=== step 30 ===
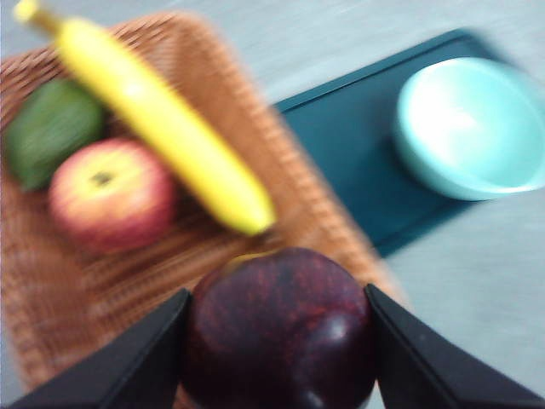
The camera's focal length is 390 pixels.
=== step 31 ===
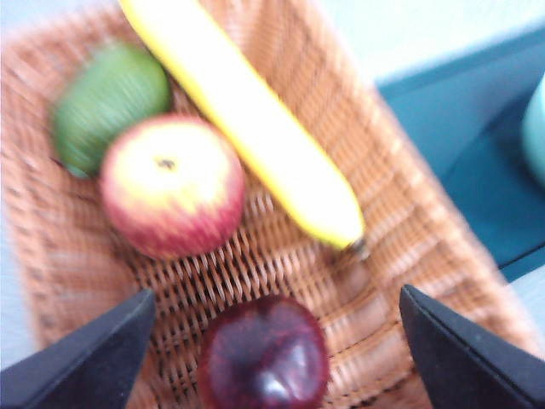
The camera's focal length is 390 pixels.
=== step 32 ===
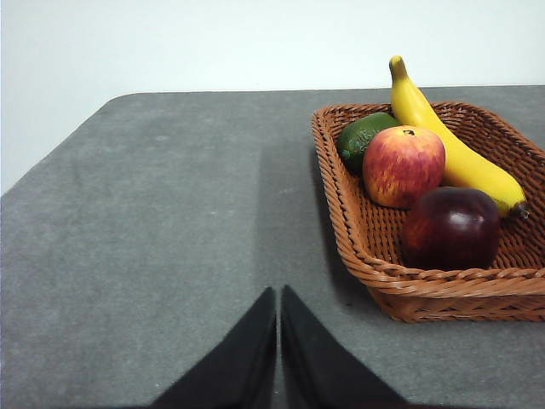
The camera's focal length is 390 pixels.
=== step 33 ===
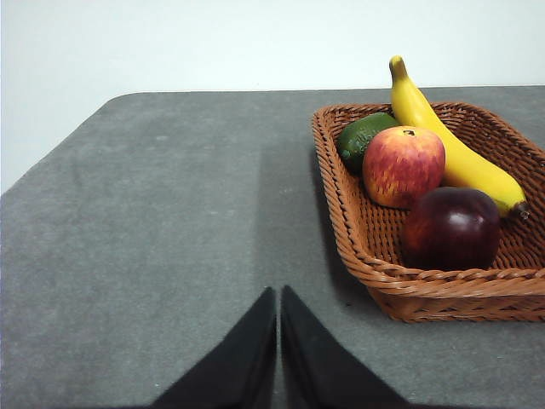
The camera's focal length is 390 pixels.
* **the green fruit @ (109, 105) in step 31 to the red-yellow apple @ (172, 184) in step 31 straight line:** 2.7 inches.
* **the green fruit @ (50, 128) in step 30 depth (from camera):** 9.9 inches.
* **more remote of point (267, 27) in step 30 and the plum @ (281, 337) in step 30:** Point (267, 27) in step 30.
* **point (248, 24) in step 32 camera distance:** 25.3 inches.
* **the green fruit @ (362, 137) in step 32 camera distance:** 15.1 inches.
